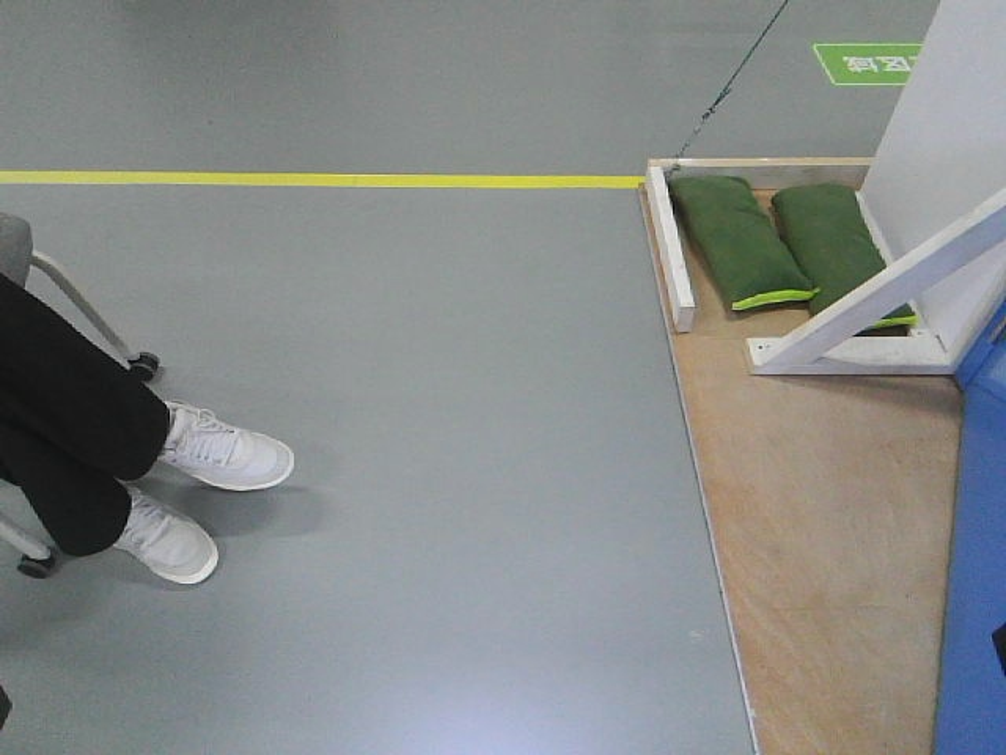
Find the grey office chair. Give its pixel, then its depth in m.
(19, 261), 1.282 m
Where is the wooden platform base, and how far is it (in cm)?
(833, 491), 146.8 cm
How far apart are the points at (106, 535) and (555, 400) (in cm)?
86.5
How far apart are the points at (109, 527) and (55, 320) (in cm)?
36.4
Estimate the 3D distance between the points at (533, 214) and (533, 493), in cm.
84.2
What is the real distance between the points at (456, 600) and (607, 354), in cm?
64.5
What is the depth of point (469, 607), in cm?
132.9
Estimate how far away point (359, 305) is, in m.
1.79
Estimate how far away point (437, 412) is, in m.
1.61
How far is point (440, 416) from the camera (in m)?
1.60
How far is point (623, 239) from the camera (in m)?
1.94
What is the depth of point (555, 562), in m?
1.39
